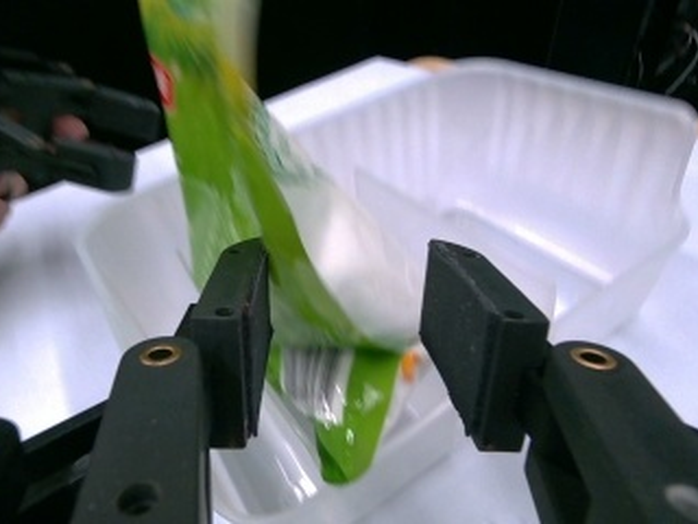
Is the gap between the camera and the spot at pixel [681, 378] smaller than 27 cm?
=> yes
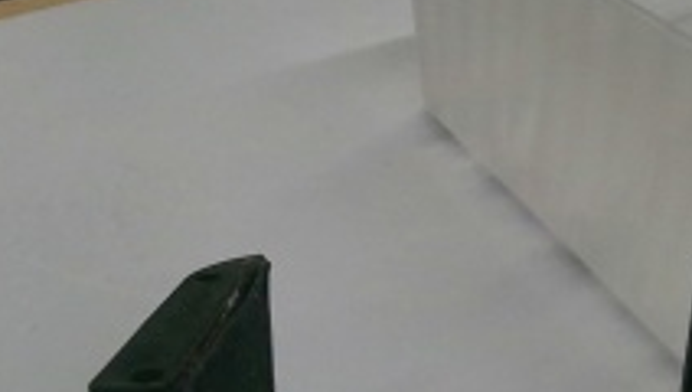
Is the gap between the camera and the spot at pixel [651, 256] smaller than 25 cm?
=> yes
